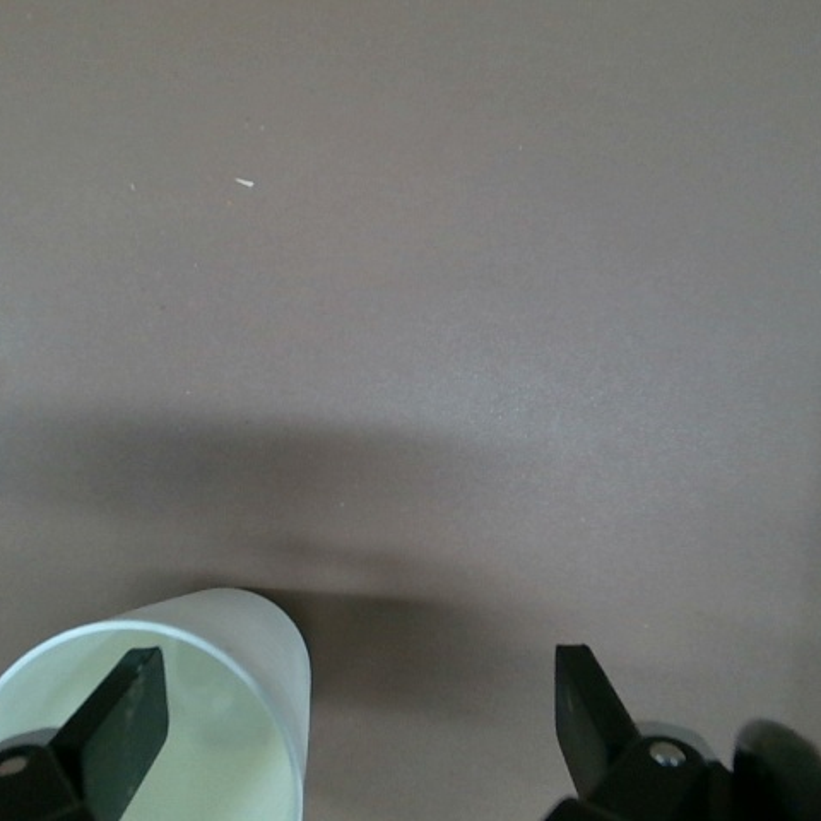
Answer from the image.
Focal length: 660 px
### Distance and direction, both horizontal and vertical, from the gripper's aim to the cup? Give it in meters. Use a full sentence.
For a straight-on approach to the cup, shift the end effector 0.04 m to the left and 0.06 m down.

### What forward distance along the gripper's pointing direction separates the fingertips from the cup? Give it in meters. Use a full sentence.
The axial distance from the jaws to the cup is 0.05 m.

